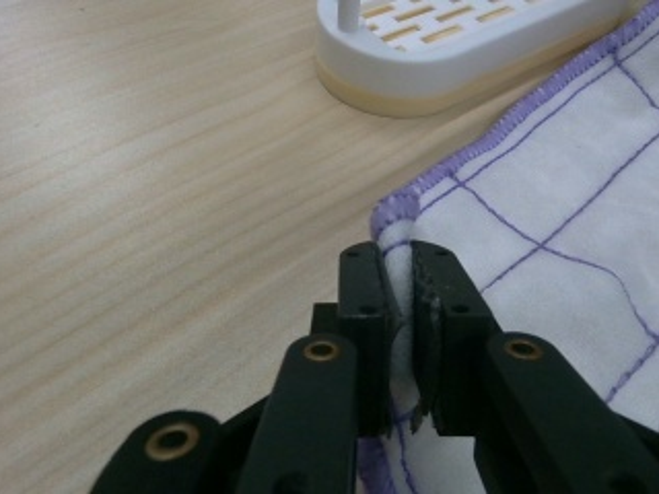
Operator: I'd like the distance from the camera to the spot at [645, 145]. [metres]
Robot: 0.162 m
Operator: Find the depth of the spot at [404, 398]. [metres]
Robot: 0.089 m
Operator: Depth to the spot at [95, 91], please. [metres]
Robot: 0.178 m
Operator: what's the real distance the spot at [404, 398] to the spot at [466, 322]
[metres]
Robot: 0.025 m
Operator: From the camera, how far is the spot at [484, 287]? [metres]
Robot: 0.116 m
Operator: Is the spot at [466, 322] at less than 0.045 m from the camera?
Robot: no
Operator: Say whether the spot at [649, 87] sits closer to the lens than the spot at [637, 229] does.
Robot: no
